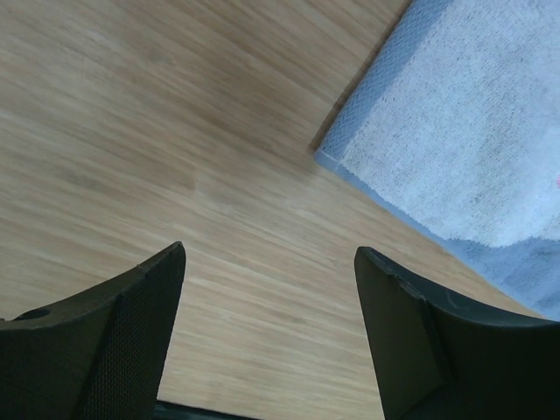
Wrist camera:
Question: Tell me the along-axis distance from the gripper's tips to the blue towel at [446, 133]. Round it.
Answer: 6 cm

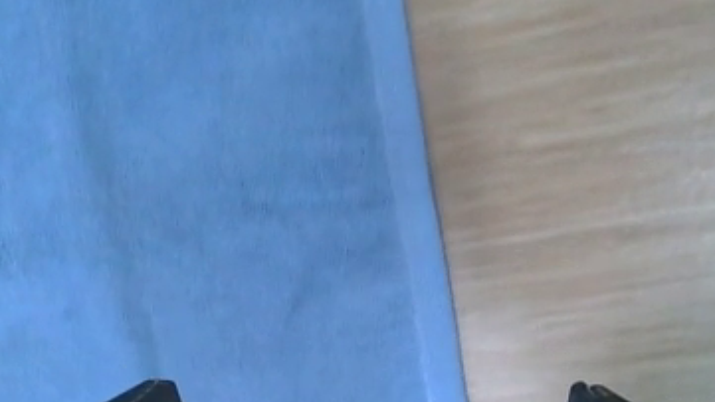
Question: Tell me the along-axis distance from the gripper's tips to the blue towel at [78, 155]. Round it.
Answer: 16 cm

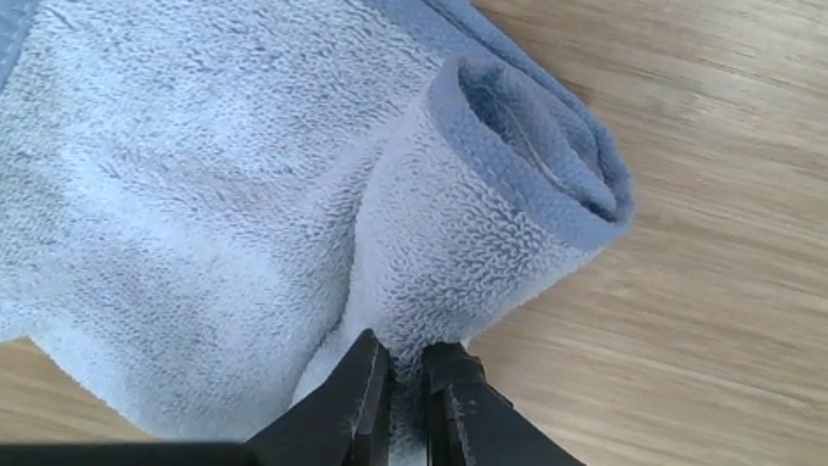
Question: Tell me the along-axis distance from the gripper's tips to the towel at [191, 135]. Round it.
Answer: 4 cm

